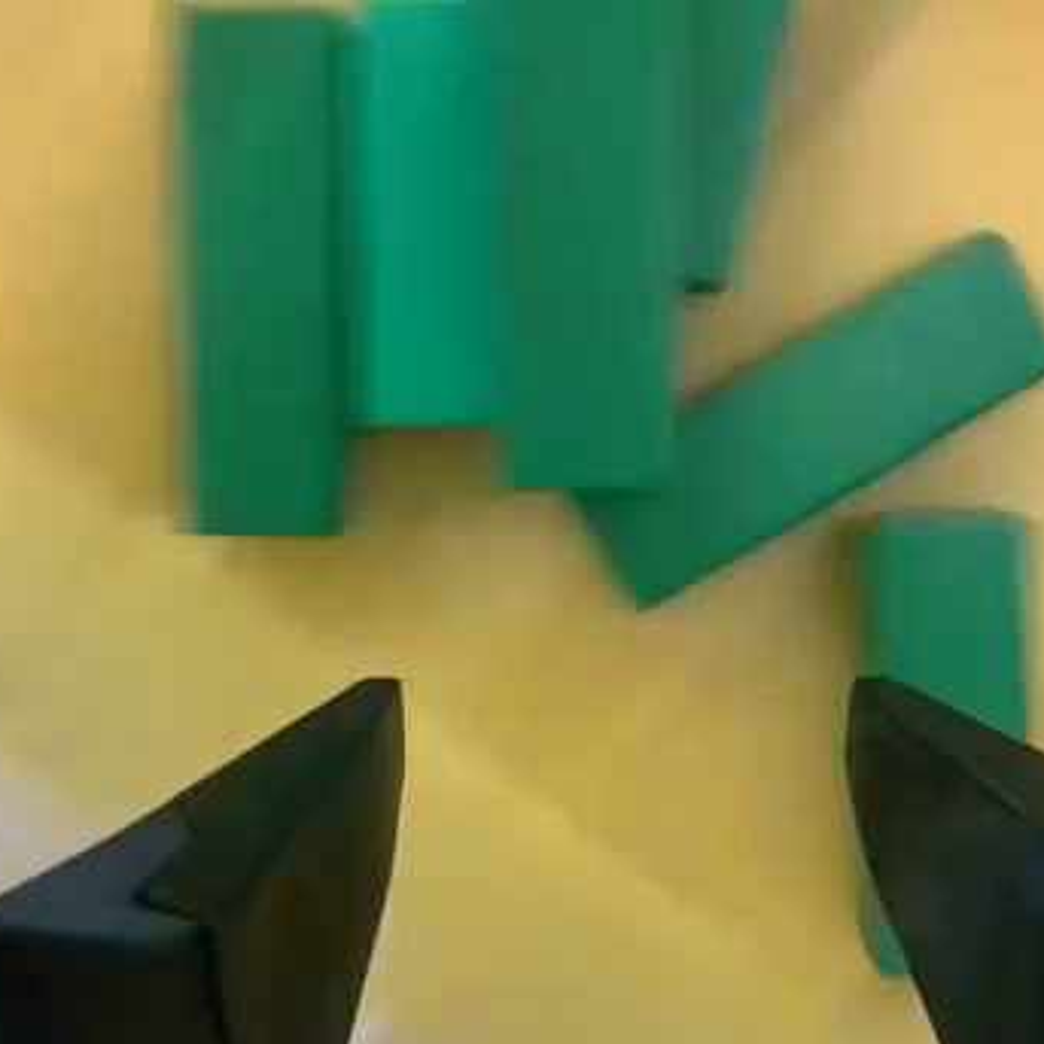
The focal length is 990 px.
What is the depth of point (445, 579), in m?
0.164
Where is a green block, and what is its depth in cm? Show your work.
Pixel: (920, 360)
Edges: (605, 548), (1030, 292)
Size in the image = sqrt((1030 - 605)**2 + (548 - 292)**2) = 496 px
Physical size ~ 7.1 cm
Distance from the camera = focal length * physical size / size in the image = 990 * 7.1 / 496 = 14.2 cm
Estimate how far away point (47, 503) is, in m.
0.165
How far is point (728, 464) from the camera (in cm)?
14.6
